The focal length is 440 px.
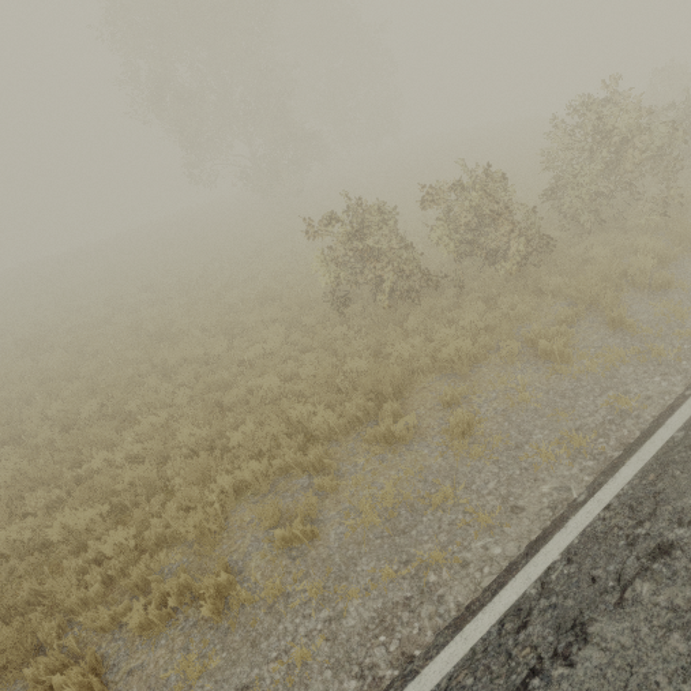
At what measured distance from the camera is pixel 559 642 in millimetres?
3506

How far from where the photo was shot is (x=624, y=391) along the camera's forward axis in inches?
243

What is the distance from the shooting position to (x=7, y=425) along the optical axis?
11107mm

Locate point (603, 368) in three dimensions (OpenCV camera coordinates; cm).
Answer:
(418, 38, 678)

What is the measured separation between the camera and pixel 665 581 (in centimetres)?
364

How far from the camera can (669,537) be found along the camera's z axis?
3967mm

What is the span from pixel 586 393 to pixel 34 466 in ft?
33.3

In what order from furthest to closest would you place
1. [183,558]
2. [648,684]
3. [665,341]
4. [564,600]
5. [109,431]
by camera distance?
[109,431], [665,341], [183,558], [564,600], [648,684]

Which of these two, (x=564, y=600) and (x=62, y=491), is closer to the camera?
(x=564, y=600)

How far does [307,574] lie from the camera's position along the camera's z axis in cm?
507

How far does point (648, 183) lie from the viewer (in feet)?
44.1

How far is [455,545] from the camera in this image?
15.8 ft

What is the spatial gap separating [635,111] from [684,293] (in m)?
5.10

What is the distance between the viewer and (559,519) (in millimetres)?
4611

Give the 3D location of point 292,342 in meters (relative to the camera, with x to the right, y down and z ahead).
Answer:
(-1.27, -0.04, 10.87)

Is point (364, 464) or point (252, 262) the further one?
point (252, 262)

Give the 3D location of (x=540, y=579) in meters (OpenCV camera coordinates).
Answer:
(1.91, 2.30, 4.04)

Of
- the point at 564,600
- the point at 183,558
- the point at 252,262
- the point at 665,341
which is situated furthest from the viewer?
the point at 252,262

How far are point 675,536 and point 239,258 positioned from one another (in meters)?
18.6

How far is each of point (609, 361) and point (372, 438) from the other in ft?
13.2

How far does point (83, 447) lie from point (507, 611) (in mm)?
8132

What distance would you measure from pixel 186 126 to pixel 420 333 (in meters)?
22.8

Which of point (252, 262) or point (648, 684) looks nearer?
point (648, 684)
